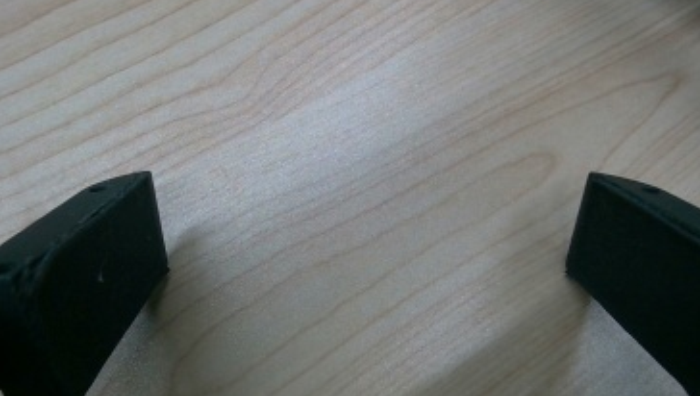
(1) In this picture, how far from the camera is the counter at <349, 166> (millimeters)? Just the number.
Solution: 109
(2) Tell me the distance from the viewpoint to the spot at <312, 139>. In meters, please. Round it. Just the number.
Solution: 0.11
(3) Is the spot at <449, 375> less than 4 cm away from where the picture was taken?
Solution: No.
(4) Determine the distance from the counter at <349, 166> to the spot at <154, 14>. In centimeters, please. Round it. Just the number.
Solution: 7
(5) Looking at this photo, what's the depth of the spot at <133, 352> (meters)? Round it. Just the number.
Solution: 0.09
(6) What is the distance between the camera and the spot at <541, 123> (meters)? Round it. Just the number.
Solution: 0.12
